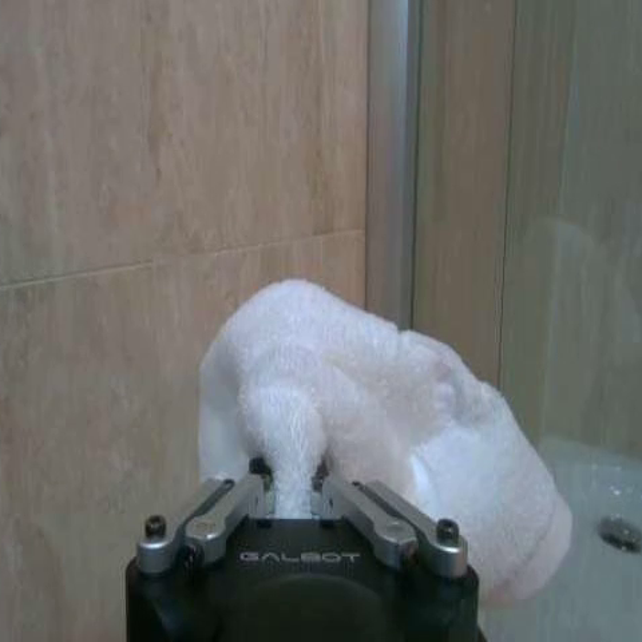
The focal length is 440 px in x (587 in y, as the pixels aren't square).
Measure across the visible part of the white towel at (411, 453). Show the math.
Actual size ≈ 19.8 cm
Opposite edges: (205, 359), (570, 526)
Size in the image = √((570 − 205)² + (526 − 359)²) = 401 px
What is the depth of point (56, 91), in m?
0.235
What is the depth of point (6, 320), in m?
0.232
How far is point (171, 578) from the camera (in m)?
0.116
